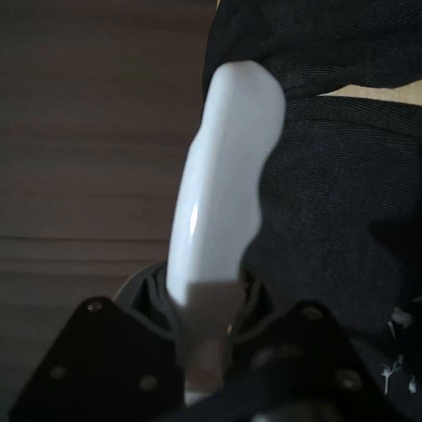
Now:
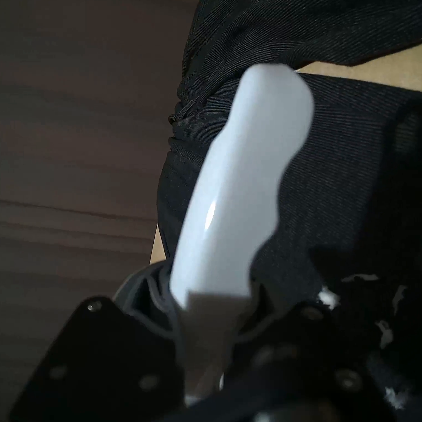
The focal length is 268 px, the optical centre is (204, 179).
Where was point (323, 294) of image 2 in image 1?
[394, 314]
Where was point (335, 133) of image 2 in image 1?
[387, 156]
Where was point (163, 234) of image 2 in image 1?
hidden
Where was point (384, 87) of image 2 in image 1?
out of view
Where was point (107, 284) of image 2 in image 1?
hidden
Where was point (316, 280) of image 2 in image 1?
[385, 301]
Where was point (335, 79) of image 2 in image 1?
[378, 102]
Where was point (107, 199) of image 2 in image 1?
[140, 224]
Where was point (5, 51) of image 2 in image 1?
[24, 95]
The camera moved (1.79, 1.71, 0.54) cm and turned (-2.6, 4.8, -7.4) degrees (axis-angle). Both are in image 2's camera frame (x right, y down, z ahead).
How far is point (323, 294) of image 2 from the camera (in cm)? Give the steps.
Same point in image 1: (394, 314)
Lens distortion: too large to triangulate
Estimated depth ≈ 12.2 cm
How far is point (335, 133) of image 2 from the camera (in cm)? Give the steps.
Same point in image 1: (387, 156)
Lens distortion: too large to triangulate
Estimated depth ≈ 13.0 cm
